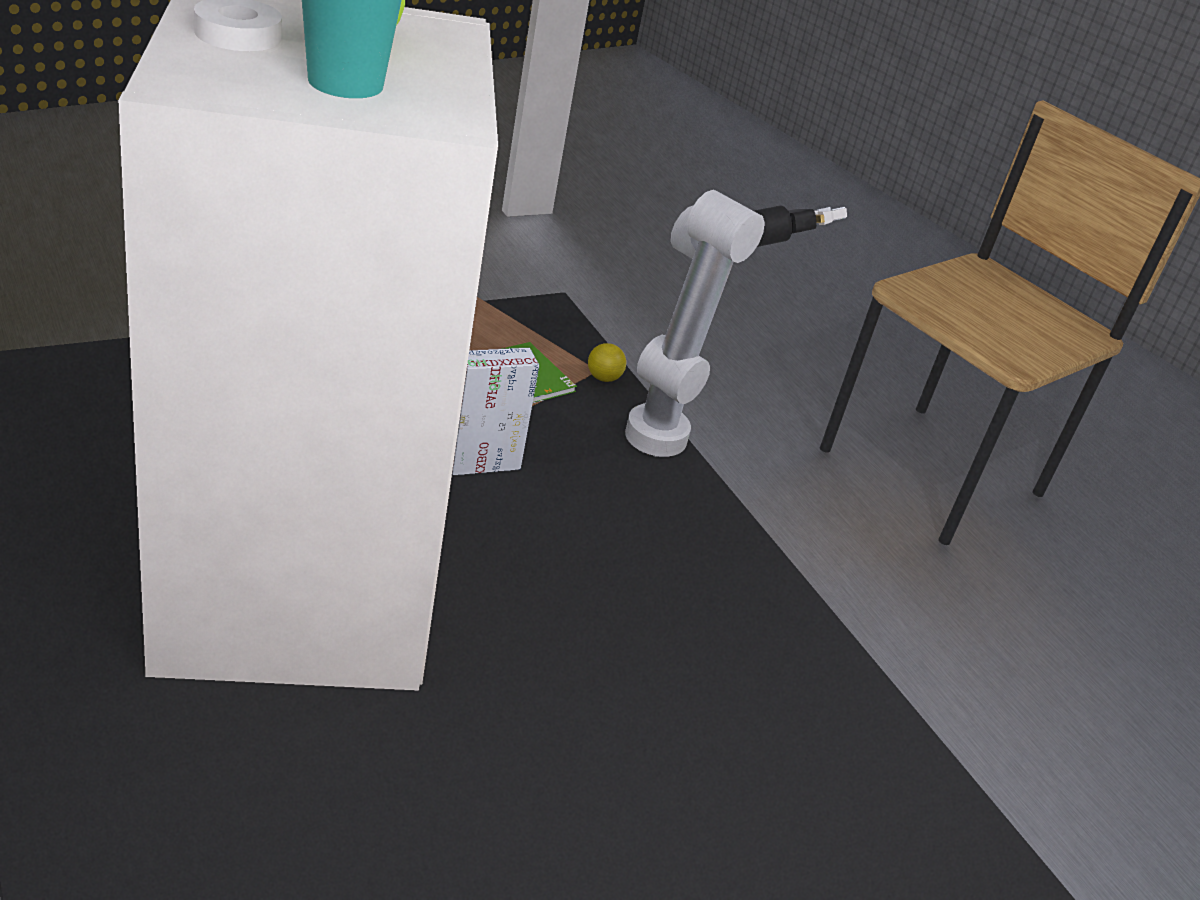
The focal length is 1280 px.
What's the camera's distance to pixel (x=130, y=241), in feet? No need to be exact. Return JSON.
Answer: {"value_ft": 3}
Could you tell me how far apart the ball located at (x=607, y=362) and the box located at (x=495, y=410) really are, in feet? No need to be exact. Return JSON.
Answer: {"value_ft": 1}
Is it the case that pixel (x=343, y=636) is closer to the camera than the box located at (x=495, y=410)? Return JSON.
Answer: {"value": true}
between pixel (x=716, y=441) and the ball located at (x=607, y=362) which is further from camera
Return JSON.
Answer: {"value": "pixel (x=716, y=441)"}
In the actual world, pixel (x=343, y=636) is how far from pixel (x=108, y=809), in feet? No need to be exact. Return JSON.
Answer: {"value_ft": 1}
